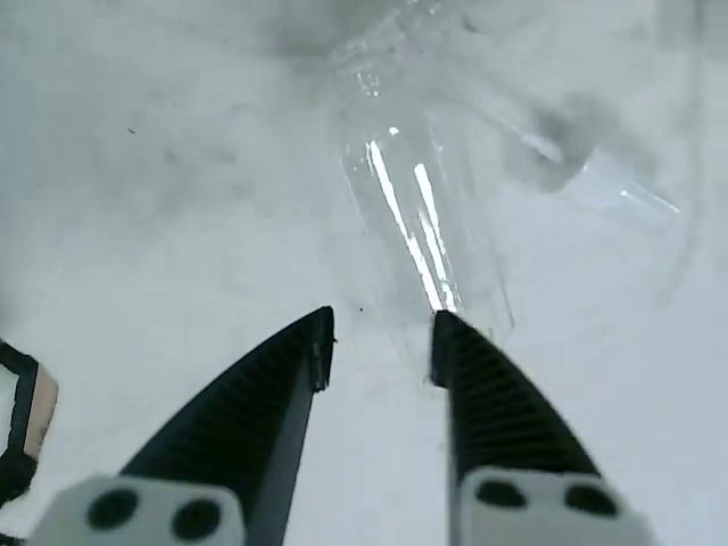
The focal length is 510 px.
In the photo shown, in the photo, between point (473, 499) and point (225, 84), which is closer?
point (473, 499)

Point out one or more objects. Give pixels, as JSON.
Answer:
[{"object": "clear cylindrical bottle", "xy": [421, 217]}]

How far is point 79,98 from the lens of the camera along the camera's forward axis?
0.170 meters

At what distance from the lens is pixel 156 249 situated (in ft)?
0.630

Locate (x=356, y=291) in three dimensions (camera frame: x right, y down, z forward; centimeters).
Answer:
(-0.6, 0.7, 20.0)

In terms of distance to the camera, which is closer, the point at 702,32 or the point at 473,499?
the point at 473,499

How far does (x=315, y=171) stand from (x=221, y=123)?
0.115ft

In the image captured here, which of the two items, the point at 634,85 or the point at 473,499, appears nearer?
the point at 473,499

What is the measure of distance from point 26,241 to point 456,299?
0.163 m

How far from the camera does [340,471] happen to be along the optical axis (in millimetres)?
236

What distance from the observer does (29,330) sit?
203mm

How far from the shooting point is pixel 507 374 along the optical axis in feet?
0.365

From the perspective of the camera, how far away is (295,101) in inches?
6.75

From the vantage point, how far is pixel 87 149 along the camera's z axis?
17.7 centimetres

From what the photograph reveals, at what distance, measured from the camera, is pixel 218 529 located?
6.8 cm

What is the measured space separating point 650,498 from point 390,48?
0.236m

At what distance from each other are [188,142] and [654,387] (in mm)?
213

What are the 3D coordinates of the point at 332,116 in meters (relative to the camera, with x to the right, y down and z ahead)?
(-0.013, -0.053, 0.174)
